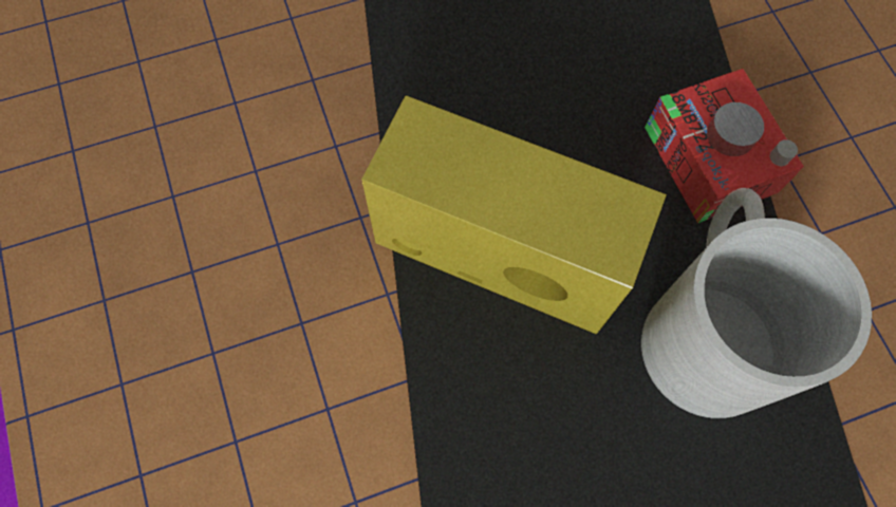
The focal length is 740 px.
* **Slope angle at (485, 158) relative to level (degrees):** 0
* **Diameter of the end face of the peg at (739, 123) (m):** 0.032
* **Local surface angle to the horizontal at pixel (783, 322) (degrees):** 89
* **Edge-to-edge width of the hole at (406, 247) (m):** 0.021
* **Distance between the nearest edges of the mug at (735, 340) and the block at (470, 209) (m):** 0.026
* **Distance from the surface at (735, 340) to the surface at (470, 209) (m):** 0.203
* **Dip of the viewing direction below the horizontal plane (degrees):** 69
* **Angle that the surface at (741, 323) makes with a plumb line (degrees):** 90
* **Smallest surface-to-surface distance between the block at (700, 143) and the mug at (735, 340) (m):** 0.011
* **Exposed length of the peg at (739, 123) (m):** 0.015
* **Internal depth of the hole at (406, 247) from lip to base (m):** 0.004
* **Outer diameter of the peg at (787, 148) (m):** 0.013
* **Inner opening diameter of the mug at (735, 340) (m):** 0.080
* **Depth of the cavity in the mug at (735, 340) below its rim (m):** 0.105
